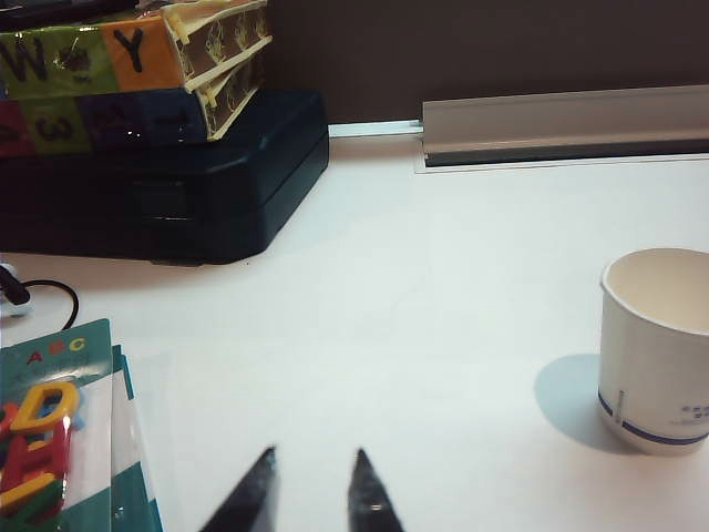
What direction, left or right, puts the gripper in line with the letter board at pixel (x=50, y=443)? Tell me briefly.
left
Straight-line distance, gripper fingertips to the paper cup at pixel (x=659, y=349)? (Unit: mm) No need to be exact. Tell me briefly.
About 181 millimetres.
If the end effector travels 200 millimetres straight along where it's pointed, does it stop short of the letter board at pixel (x=50, y=443)?
No.
